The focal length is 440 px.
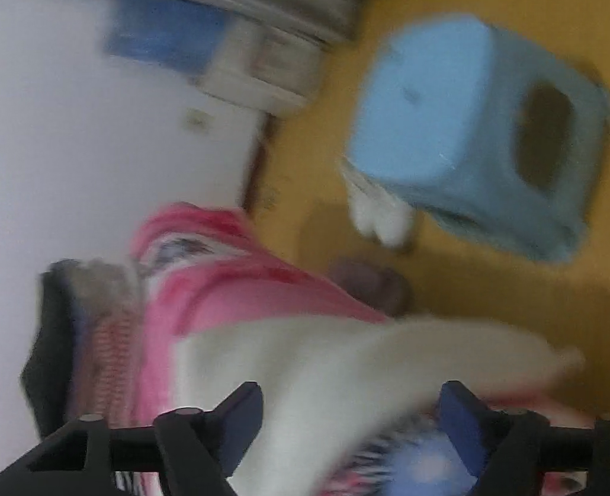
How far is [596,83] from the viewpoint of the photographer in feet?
1.87

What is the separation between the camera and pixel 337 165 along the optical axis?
49.10 inches

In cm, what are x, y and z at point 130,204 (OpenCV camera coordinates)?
(-64.0, -16.8, 153.6)

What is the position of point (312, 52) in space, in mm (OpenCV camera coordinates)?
(13, -695, 1470)

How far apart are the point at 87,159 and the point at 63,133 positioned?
0.440 ft

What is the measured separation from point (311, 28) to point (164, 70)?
560 millimetres

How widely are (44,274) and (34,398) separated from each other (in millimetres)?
234

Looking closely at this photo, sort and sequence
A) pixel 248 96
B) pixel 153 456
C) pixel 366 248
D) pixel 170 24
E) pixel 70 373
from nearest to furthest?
pixel 153 456 < pixel 70 373 < pixel 366 248 < pixel 170 24 < pixel 248 96

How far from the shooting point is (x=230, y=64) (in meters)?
1.35

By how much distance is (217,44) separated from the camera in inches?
53.08

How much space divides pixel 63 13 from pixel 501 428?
1.71 metres

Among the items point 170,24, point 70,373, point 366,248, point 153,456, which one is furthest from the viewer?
point 170,24

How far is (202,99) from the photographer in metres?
1.57

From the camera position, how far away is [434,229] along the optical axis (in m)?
0.85

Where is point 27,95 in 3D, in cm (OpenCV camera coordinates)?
(-97.7, -54.5, 126.2)

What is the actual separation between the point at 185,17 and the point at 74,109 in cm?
49.3

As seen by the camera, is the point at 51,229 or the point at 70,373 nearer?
the point at 70,373

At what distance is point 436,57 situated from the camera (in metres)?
0.53

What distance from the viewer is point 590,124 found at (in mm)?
530

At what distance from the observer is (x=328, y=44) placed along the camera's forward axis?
57.16 inches

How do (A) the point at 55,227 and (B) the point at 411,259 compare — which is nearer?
(B) the point at 411,259

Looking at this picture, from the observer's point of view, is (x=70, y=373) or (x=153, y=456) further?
(x=70, y=373)

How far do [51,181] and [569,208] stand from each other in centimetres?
153.1
